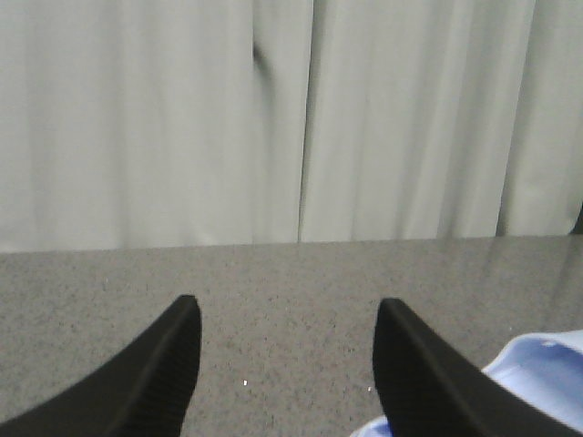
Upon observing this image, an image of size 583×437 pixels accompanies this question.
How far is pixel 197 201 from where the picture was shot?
0.636m

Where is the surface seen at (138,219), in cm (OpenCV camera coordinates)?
(-21.4, 2.7, 63.1)

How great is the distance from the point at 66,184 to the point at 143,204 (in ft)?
0.333

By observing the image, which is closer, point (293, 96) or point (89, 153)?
point (89, 153)

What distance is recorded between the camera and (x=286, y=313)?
0.503 meters

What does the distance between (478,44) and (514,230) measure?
363mm

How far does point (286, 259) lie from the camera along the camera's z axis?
0.631 meters

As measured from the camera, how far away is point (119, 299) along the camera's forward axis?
0.491 metres

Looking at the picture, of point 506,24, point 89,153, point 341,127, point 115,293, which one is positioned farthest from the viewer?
point 506,24

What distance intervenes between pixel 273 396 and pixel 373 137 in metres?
0.456

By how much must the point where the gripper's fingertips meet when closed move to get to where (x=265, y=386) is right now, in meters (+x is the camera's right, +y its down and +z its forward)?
(-0.023, 0.129, 0.276)

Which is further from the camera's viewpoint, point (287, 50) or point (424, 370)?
point (287, 50)

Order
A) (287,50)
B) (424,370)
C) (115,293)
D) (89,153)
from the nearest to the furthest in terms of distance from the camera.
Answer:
1. (424,370)
2. (115,293)
3. (89,153)
4. (287,50)

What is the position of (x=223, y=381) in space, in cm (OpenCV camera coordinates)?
(-5.9, 15.7, 39.1)

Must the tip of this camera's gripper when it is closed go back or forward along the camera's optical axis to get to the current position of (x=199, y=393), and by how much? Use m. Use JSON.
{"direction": "forward", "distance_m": 0.258}

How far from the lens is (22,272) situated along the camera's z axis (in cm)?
52.1

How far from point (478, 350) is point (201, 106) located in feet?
1.444

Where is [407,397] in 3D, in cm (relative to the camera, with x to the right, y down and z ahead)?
(2.3, 4.0, 9.1)

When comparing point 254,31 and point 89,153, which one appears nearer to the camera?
point 89,153

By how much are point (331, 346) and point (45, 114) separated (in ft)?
1.352

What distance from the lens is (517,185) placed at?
0.841m

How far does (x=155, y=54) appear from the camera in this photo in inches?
22.63

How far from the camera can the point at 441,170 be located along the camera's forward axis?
2.429 ft

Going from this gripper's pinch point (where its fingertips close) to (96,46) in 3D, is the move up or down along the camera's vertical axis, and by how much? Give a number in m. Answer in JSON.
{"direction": "up", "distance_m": 0.212}

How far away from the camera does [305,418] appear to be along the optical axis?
362 mm

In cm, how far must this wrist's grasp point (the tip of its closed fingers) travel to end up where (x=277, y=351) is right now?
34.2
